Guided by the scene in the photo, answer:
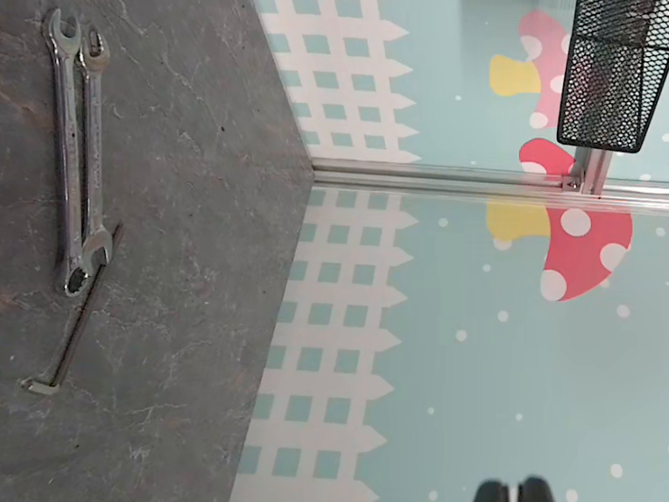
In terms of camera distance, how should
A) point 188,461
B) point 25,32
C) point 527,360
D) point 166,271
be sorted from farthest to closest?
point 527,360 > point 188,461 > point 166,271 > point 25,32

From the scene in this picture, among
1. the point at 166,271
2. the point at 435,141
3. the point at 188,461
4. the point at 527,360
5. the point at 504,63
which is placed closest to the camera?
the point at 166,271

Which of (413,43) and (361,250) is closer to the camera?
(413,43)

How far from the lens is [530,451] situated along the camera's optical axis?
2.401 ft

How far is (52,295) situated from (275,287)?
39.1 cm

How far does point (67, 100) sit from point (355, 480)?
0.53m

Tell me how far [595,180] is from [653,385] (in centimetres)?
28.8

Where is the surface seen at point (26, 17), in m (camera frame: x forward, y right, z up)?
(0.387, -0.167, 0.128)

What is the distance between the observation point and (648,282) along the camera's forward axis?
0.79 m

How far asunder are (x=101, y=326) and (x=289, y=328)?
1.334 feet

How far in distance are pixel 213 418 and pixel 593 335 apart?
1.579 ft

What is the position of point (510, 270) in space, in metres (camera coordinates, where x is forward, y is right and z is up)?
(0.844, 0.261, -0.028)

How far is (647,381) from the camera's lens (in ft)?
2.39

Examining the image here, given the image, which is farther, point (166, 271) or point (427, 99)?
point (427, 99)

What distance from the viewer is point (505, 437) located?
74.6 cm

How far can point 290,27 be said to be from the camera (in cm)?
73.9

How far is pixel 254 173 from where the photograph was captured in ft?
2.33

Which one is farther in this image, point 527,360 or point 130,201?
point 527,360

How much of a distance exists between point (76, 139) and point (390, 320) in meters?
0.51

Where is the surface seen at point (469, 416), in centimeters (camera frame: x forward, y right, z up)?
(76.9, 18.0, -20.0)

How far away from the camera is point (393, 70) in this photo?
29.90 inches

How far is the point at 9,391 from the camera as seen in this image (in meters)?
0.42

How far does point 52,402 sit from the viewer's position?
45.3 cm
